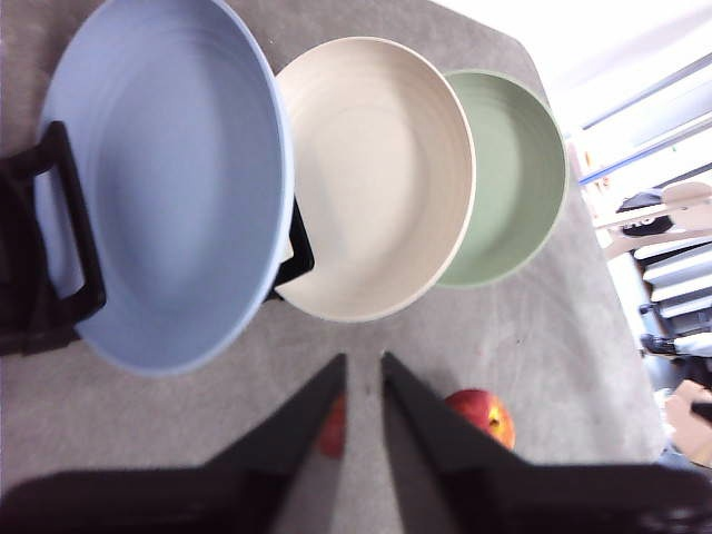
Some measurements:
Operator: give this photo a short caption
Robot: three pastel plates on a grey table
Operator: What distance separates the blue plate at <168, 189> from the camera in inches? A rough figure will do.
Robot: 11 in
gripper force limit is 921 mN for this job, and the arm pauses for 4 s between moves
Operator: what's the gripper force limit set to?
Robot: the gripper force limit is 921 mN.
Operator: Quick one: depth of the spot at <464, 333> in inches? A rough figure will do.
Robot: 23 in
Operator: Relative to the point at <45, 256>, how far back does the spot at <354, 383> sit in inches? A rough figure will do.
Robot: 6 in
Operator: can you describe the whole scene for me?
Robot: three plates in blue, cream and green stand in a row on a grey tabletop, with black holder-like parts around the blue one. blurry dark gripper fingers reach in from the bottom, near a round red and yellow object and another reddish thing. past the table's edge on the right there's a bright, cluttered background with pale slats or bars.
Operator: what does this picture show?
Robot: it shows a blue, a cream and a green plate on a grey surface, seen past dark gripper fingers, with a red and yellow fruit-like object nearby.
